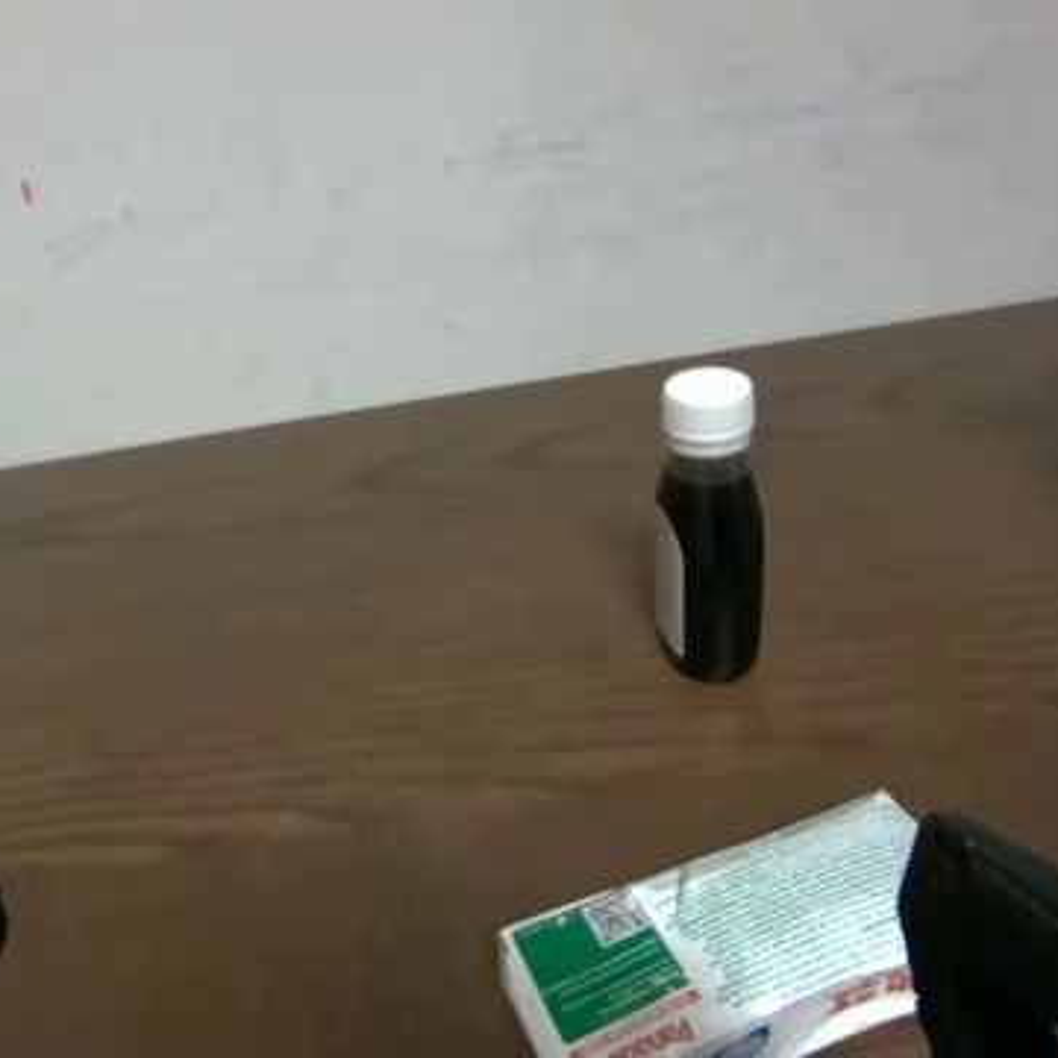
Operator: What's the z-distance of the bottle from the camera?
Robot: About 32.9 cm
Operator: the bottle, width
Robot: About 3.5 cm
